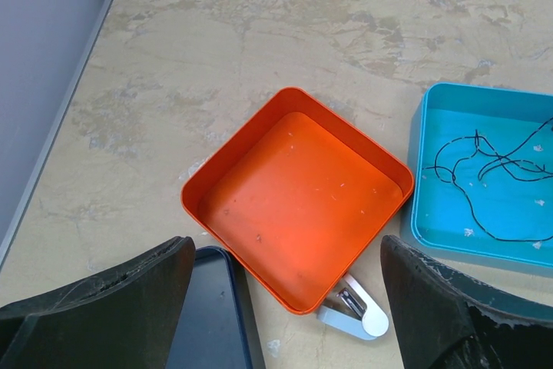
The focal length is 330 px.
- Does reaching the orange tray @ <225, 154> mean moving the hand left or right?
- left
- Along the gripper's forward direction, how far do the fingertips have left to the orange tray @ <225, 154>, in centimetres? No need to be exact. Don't use digits.
- nineteen centimetres
